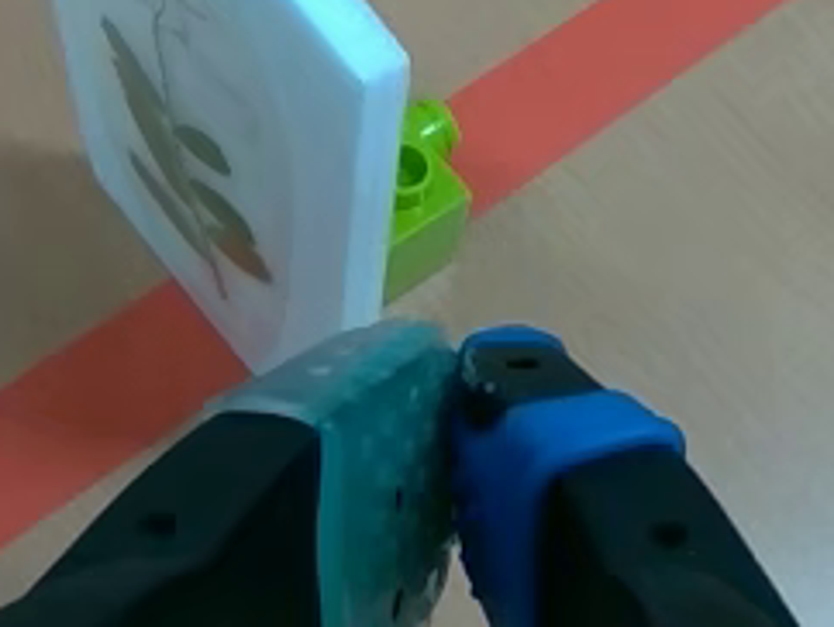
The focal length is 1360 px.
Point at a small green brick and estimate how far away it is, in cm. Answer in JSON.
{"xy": [432, 187], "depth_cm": 19.4}
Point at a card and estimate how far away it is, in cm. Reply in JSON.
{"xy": [180, 46], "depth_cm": 14.2}
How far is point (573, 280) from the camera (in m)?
0.215
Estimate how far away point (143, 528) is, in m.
0.091
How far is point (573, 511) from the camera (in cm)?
9.5
